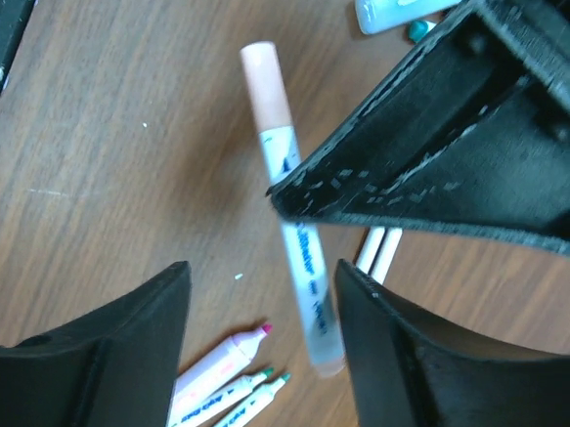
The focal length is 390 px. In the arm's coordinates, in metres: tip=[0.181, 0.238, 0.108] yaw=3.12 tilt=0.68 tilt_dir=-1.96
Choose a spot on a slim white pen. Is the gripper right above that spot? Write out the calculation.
Slim white pen: at (255, 403)
Where the gripper would land: (218, 213)
Gap right in the picture ≈ 0.021 m
Gap up in the picture ≈ -0.141 m
Picture right, in the arm's axes = (cos(yaw), sin(yaw)) = (cos(3.12), sin(3.12)) = (-1.000, 0.022)
Picture up, in the arm's axes = (-sin(yaw), cos(yaw)) = (-0.022, -1.000)
Move = gap right × picture right + gap up × picture up = 0.021 × (-1.000, 0.022) + (-0.141) × (-0.022, -1.000) = (-0.018, 0.141) m
Goal = tip + move = (0.181, 0.238) + (-0.018, 0.141) = (0.163, 0.379) m
Length of the move = √((-0.018)² + 0.141²) = 0.142 m
Lined up (within 0.02 m)? 0.142 ≥ 0.02, so no
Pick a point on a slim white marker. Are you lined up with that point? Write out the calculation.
Slim white marker: at (262, 72)
Where the gripper would land: (218, 213)
Gap right in the picture ≈ -0.001 m
Gap up in the picture ≈ 0.072 m
Picture right, in the arm's axes = (cos(yaw), sin(yaw)) = (cos(3.12), sin(3.12)) = (-1.000, 0.022)
Picture up, in the arm's axes = (-sin(yaw), cos(yaw)) = (-0.022, -1.000)
Move = gap right × picture right + gap up × picture up = -0.001 × (-1.000, 0.022) + 0.072 × (-0.022, -1.000) = (-0.001, -0.072) m
Goal = tip + move = (0.181, 0.238) + (-0.001, -0.072) = (0.180, 0.166) m
Length of the move = √((-0.001)² + (-0.072)²) = 0.072 m
Lined up (within 0.02 m)? 0.072 ≥ 0.02, so no
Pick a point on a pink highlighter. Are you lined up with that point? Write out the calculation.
Pink highlighter: at (232, 356)
Where the gripper would land: (218, 213)
Gap right in the picture ≈ 0.004 m
Gap up in the picture ≈ -0.095 m
Picture right, in the arm's axes = (cos(yaw), sin(yaw)) = (cos(3.12), sin(3.12)) = (-1.000, 0.022)
Picture up, in the arm's axes = (-sin(yaw), cos(yaw)) = (-0.022, -1.000)
Move = gap right × picture right + gap up × picture up = 0.004 × (-1.000, 0.022) + (-0.095) × (-0.022, -1.000) = (-0.002, 0.095) m
Goal = tip + move = (0.181, 0.238) + (-0.002, 0.095) = (0.179, 0.333) m
Length of the move = √((-0.002)² + 0.095²) = 0.095 m
Lined up (within 0.02 m)? 0.095 ≥ 0.02, so no
